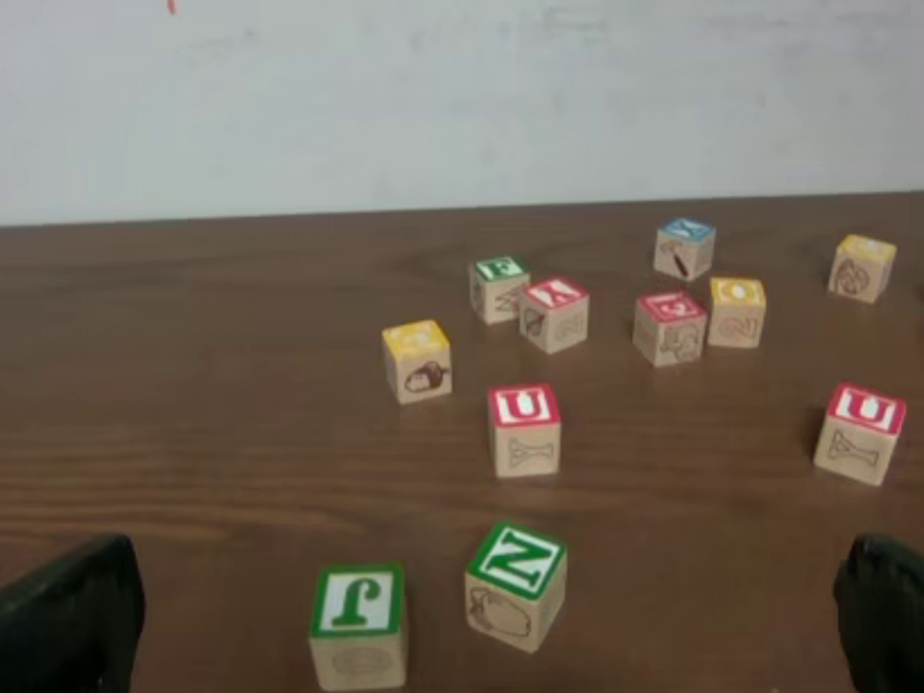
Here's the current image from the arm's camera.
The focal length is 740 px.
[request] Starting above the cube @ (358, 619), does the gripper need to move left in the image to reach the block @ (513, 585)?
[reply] no
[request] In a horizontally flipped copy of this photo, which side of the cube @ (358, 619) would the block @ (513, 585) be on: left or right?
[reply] left
